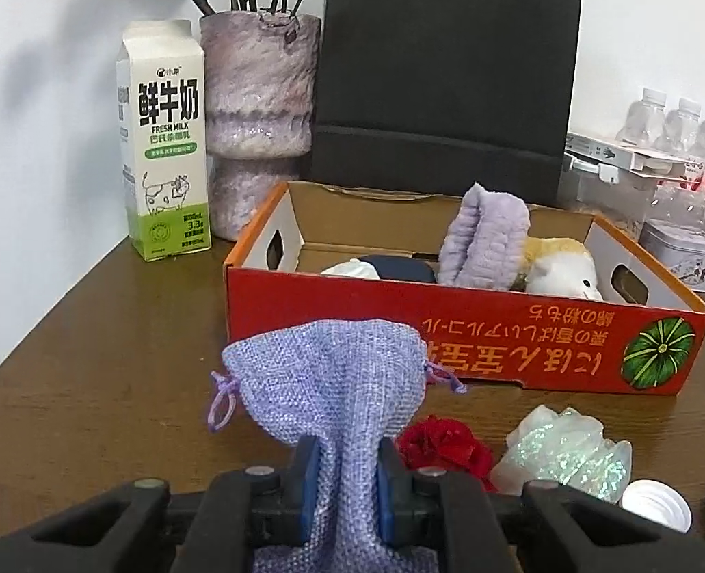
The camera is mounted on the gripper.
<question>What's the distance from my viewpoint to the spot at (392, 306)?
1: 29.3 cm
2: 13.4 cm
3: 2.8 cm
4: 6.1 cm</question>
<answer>1</answer>
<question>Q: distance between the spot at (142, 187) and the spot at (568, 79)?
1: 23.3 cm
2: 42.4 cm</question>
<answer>2</answer>
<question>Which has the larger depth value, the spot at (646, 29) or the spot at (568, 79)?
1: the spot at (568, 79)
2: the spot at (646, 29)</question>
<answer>2</answer>
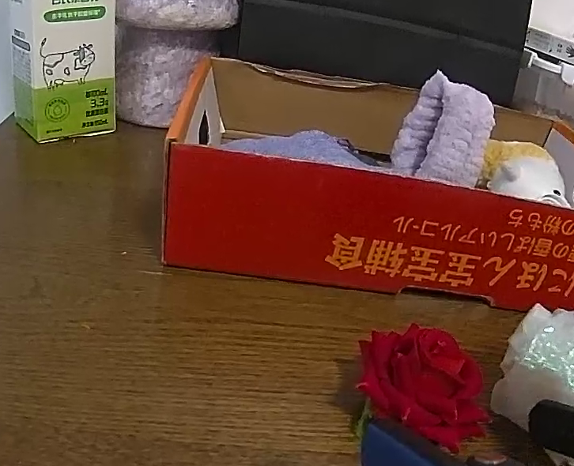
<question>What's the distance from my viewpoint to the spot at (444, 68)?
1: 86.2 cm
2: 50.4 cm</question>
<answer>2</answer>
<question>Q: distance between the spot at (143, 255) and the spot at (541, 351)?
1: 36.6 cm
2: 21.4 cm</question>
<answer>2</answer>
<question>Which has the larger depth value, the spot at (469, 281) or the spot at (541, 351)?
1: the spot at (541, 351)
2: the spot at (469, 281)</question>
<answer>2</answer>
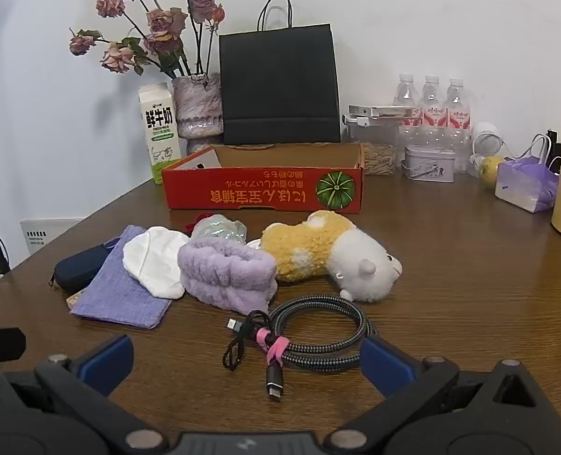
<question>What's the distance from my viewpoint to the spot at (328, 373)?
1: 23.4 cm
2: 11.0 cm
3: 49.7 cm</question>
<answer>1</answer>
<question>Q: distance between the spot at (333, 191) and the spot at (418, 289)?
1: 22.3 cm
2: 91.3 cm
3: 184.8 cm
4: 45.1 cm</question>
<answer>1</answer>
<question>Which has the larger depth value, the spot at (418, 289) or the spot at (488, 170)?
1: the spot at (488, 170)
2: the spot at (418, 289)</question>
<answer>1</answer>
